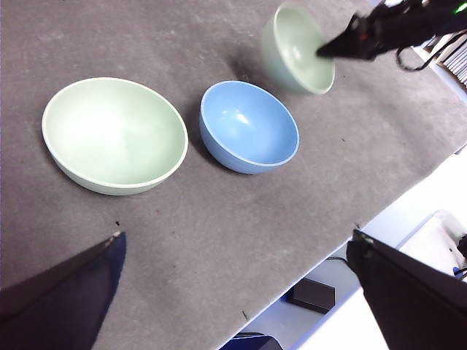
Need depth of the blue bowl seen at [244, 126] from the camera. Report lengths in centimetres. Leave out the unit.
47.5
